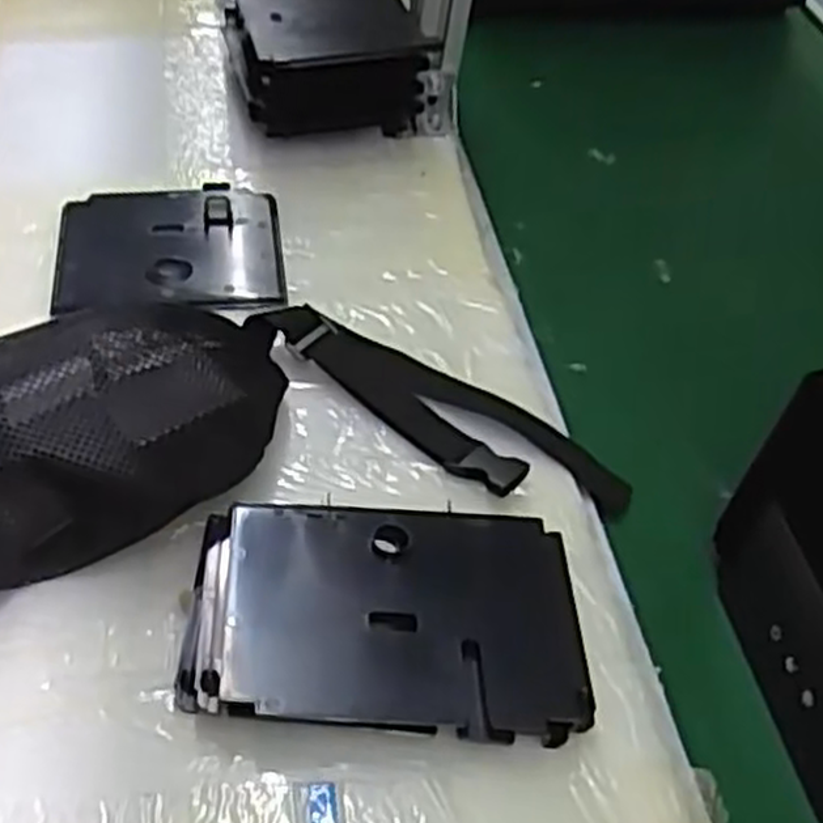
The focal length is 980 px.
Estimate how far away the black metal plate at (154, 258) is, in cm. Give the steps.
Endpoints: (55, 255), (281, 248)
Real span ~ 15.9 cm
Span in the image = sqrt((281 - 55)**2 + (255 - 248)**2) = 226 px
Distance = focal length * real span / span in the image = 980 * 15.9 / 226 = 68.9 cm
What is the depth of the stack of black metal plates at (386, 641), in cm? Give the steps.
Endpoints: (188, 612), (584, 644)
Real span ~ 19.6 cm
Span in the image = sqrt((584 - 188)**2 + (644 - 612)**2) = 397 px
Distance = focal length * real span / span in the image = 980 * 19.6 / 397 = 48.4 cm
